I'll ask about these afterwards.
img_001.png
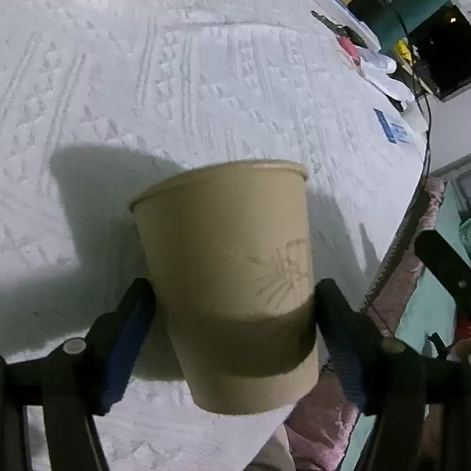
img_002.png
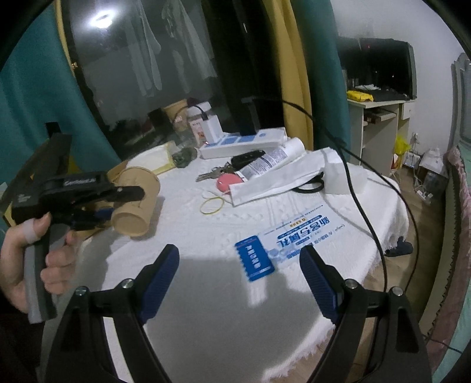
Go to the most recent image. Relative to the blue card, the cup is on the left in the image.
